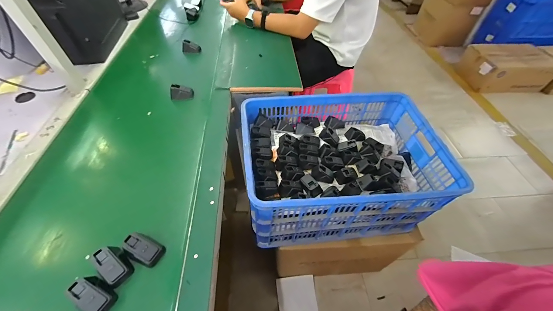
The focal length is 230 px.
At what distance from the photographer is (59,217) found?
65.6 cm

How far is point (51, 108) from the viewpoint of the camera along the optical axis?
2.233ft

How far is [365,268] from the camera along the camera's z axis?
0.971 meters

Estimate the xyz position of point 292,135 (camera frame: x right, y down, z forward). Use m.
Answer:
(0.054, -0.068, 0.799)

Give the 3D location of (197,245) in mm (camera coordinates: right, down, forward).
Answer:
(-152, 172, 444)

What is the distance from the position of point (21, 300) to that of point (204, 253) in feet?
1.455

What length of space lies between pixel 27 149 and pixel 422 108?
241.8 centimetres

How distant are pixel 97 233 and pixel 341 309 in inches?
38.44

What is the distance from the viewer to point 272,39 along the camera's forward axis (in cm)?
98.8

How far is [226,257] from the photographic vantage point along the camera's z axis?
1147 mm

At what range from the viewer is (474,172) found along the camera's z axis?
4.728 ft

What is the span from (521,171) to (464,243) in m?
0.602

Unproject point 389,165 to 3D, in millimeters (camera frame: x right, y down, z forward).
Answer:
(351, 31, 720)

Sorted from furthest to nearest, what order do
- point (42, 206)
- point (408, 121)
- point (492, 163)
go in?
point (492, 163) > point (408, 121) > point (42, 206)

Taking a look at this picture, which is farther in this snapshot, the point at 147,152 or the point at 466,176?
the point at 147,152

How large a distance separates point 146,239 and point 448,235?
1556 millimetres

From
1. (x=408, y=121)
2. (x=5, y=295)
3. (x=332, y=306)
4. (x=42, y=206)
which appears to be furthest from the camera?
(x=332, y=306)

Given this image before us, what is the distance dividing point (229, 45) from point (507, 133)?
1863mm

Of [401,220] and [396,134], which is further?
[396,134]

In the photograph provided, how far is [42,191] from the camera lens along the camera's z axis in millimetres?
612

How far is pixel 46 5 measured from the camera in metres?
0.682

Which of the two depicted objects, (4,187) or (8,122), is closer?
(4,187)

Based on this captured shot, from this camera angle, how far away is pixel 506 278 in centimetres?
22.8
